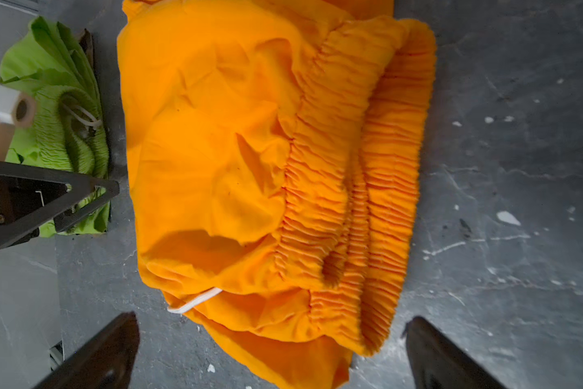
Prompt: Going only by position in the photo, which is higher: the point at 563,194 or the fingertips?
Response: The point at 563,194.

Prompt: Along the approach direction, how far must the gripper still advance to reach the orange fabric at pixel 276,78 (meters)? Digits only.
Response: 0.105

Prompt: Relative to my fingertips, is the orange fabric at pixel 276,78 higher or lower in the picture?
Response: Higher.

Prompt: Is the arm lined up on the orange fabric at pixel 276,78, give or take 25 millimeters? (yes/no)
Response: No.

